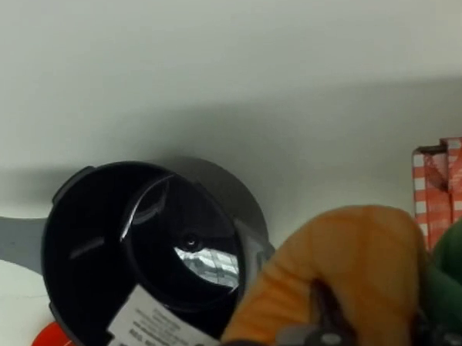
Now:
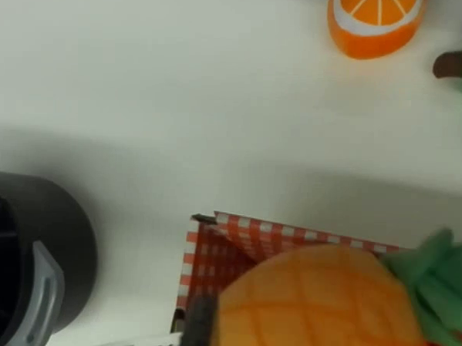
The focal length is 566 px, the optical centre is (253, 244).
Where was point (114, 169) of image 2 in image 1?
[249, 130]
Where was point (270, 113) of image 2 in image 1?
[408, 29]
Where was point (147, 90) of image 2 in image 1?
[266, 37]
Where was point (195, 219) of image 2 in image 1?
[419, 152]
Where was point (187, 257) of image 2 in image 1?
[418, 195]
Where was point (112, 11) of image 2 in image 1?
out of view
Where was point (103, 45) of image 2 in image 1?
out of view
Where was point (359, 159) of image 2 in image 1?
out of view
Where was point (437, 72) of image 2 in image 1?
out of view
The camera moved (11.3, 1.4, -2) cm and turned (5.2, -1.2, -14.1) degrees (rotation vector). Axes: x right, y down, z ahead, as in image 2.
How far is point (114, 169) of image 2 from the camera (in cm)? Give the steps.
Match in image 1: (249, 130)
Lens distortion: small
Corrected for the turn = (249, 130) rotated by (-5.2, 1.2, 14.1) degrees = (282, 186)
Shift in x = 282 − 114 = 168 px
Pixels from centre = 282 − 253 = 29 px
Depth = (focal length × move right − pixels from centre × move ahead) / shift = (566 × 11.3 − 29 × (-2)) / 168 = (6395.8 − (-58)) / 168 = 6453.8 / 168 = 38.4 cm
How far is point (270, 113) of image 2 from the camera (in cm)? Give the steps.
Match in image 1: (408, 29)
Lens distortion: small
Corrected for the turn = (408, 29) rotated by (-5.2, 1.2, 14.1) degrees = (457, 128)
Shift in x = 457 − 270 = 187 px
Pixels from centre = 457 − 253 = 204 px
Depth = (focal length × move right − pixels from centre × move ahead) / shift = (566 × 11.3 − 204 × (-2)) / 187 = (6395.8 − (-408)) / 187 = 6803.8 / 187 = 36.4 cm
